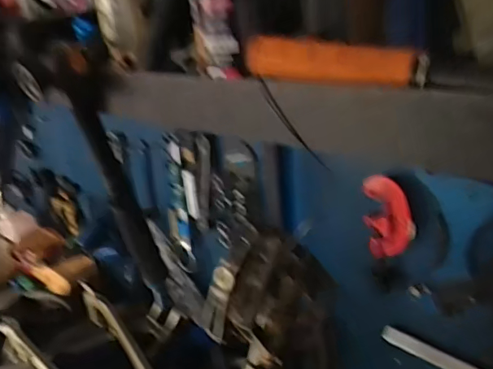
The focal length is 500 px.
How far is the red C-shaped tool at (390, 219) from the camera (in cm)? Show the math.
Opposite edges: (378, 174), (395, 256)
True size parallel to the image plane ≈ 9.7 cm
Size in pixels = √((395 − 378)² + (256 − 174)²) = 84 px
Distance = focal length × true size ÷ size in pixels = 500 × 9.7 ÷ 84 = 57.7 cm
